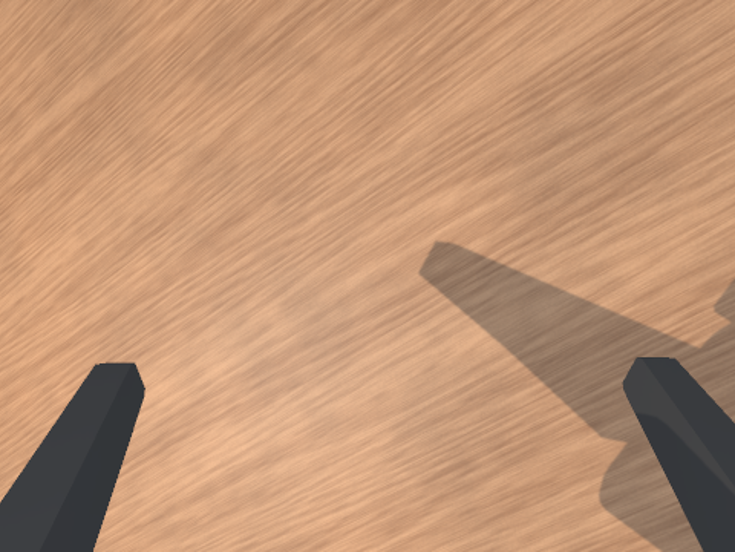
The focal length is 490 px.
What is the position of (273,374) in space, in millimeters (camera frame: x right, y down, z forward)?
(-36, 38, 187)

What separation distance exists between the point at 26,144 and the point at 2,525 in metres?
0.213

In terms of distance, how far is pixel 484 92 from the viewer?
0.163 metres

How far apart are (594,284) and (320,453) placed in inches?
4.41

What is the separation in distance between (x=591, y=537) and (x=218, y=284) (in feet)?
0.515

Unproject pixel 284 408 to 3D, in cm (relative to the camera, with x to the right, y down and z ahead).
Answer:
(-3.2, 5.1, 18.5)

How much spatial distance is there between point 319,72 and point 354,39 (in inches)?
0.68

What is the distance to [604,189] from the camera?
6.02 inches

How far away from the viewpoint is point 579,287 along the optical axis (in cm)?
15.5

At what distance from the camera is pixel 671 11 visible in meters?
0.147

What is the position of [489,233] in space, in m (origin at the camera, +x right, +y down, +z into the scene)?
(0.040, -0.014, 0.163)

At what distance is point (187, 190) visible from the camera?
7.80 inches

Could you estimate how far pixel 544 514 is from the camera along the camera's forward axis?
0.158 metres

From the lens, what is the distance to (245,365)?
0.624ft

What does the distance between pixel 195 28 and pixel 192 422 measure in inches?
6.31

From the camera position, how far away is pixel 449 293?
0.548ft

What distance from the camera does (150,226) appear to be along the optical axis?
0.203 metres

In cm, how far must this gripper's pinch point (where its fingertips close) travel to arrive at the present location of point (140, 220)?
15.1
